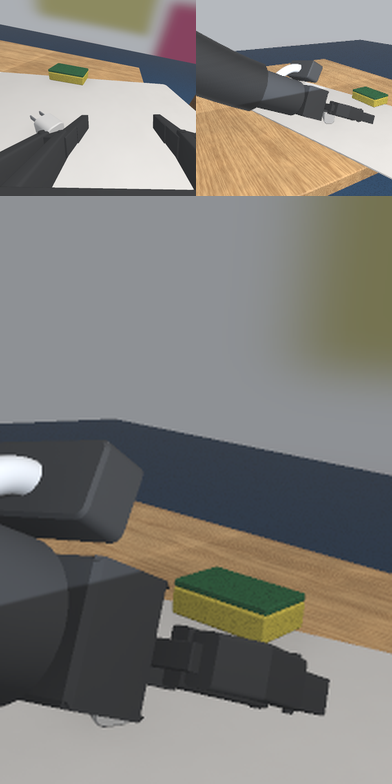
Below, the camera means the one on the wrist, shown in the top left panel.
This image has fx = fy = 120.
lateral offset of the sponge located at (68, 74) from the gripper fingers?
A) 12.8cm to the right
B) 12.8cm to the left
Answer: B) 12.8cm to the left
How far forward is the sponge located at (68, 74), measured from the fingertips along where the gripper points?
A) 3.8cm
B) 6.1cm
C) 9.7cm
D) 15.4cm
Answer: D) 15.4cm
